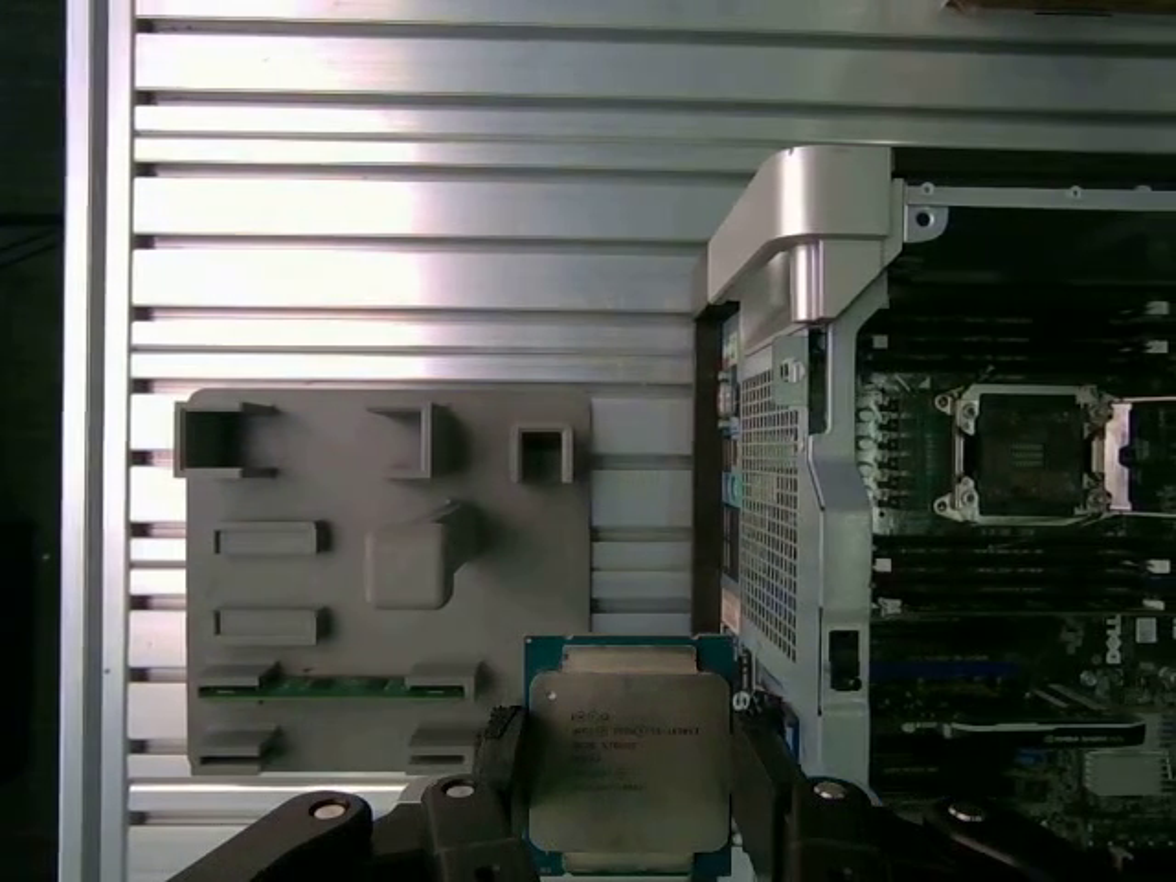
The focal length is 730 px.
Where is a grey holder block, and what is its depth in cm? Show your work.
Location: (414, 559)
Endpoints: (421, 519), (421, 609)
Size in the image = 609 - 519 = 90 px
Physical size ~ 3.2 cm
Distance = focal length * physical size / size in the image = 730 * 3.2 / 90 = 26.0 cm
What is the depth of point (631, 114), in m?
0.403
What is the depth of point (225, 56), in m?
0.400
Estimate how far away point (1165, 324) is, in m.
0.374
